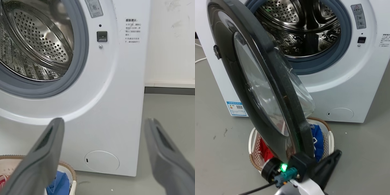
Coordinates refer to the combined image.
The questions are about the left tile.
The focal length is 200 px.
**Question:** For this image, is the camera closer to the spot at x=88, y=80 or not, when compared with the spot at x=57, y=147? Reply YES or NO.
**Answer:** NO.

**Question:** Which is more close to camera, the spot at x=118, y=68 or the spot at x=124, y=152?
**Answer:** The spot at x=118, y=68.

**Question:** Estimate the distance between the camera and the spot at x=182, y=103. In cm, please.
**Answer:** 105.4cm.

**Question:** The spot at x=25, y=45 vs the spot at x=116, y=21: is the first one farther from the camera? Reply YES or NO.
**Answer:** YES.

